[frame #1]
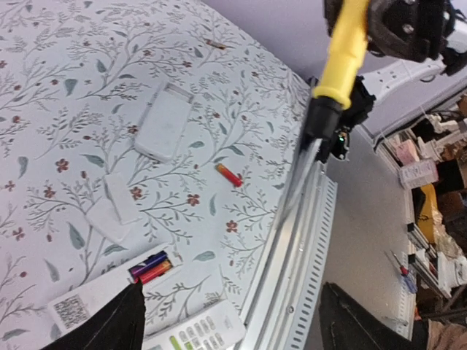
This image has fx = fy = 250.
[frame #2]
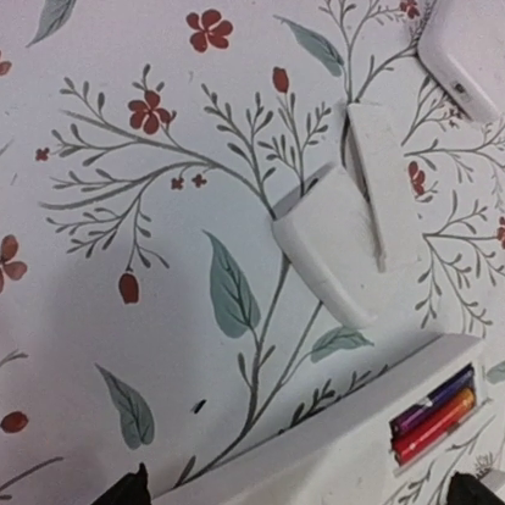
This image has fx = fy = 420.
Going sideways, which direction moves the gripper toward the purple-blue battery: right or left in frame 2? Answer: Right.
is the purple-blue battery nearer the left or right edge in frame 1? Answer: Left.
